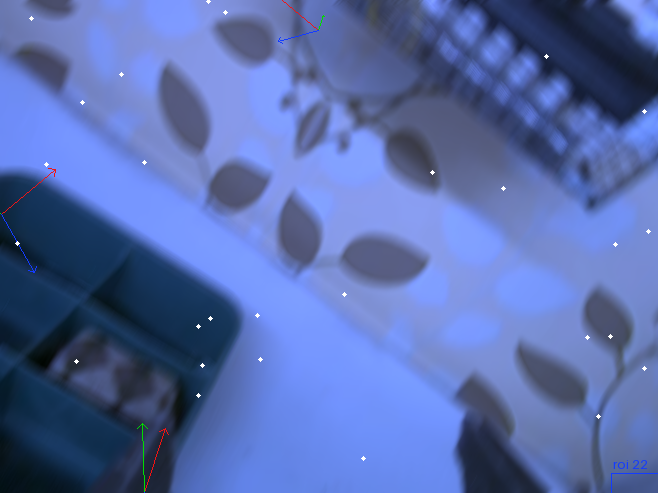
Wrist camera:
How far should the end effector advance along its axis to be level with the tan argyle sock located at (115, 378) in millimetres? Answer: 157
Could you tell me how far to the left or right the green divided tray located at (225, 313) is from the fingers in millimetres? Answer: left 74
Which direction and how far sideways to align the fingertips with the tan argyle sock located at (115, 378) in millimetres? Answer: left 141
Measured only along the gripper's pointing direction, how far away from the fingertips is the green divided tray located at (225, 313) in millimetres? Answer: 229
